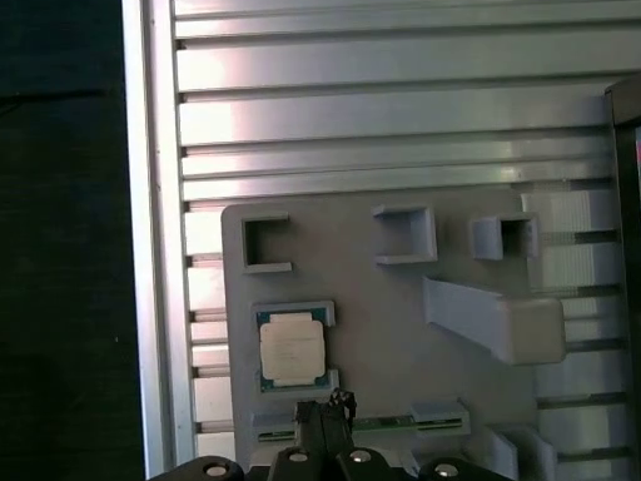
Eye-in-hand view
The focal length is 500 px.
Query: Do you think point (446, 367) or point (103, 343) is closer to the camera?
Result: point (446, 367)
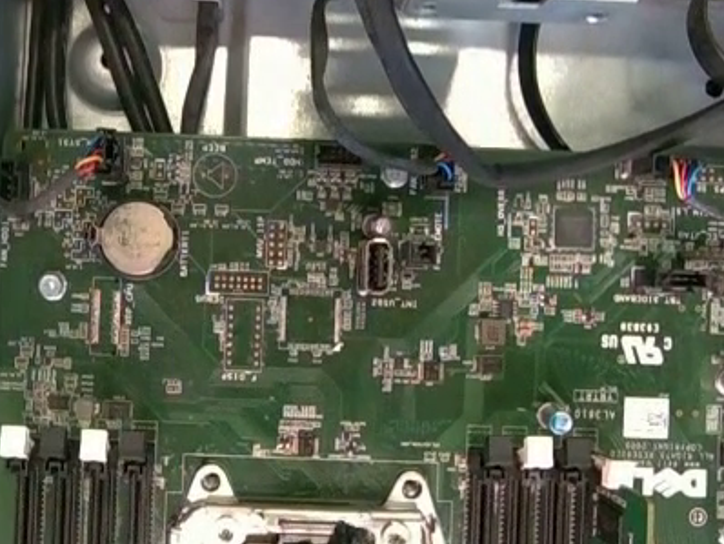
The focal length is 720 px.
Query: Do you think point (481, 417) or point (10, 448) is closer to the camera?
Result: point (10, 448)
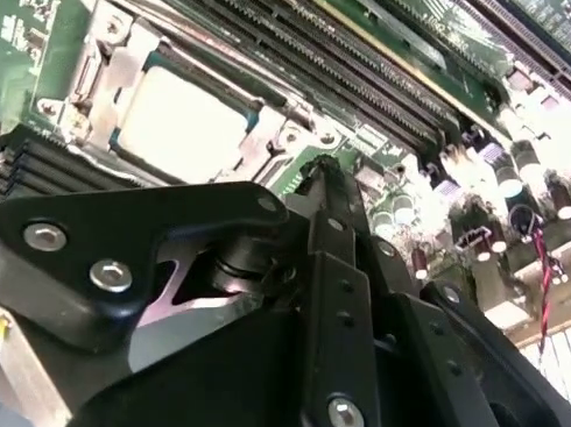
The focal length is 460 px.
Query: Do you think point (457, 206) or point (344, 292) is closer to the camera?
Result: point (344, 292)
